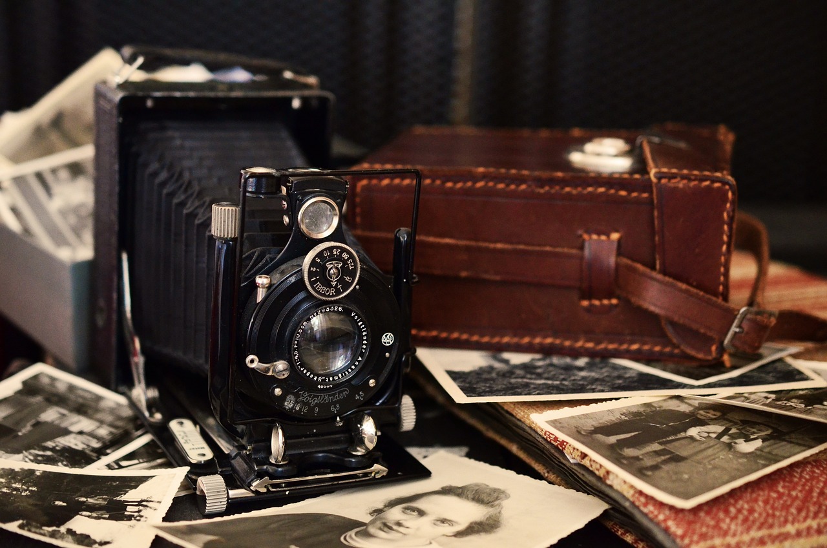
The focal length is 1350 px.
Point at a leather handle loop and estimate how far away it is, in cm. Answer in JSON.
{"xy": [756, 249], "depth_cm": 56.1}
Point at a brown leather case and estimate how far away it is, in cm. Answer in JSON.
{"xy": [563, 240], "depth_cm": 49.1}
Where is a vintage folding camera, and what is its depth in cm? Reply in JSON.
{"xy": [245, 291], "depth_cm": 40.1}
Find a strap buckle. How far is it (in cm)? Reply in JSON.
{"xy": [739, 327], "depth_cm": 47.3}
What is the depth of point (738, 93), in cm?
70.7
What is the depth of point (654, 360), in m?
0.491
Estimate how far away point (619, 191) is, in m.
0.485
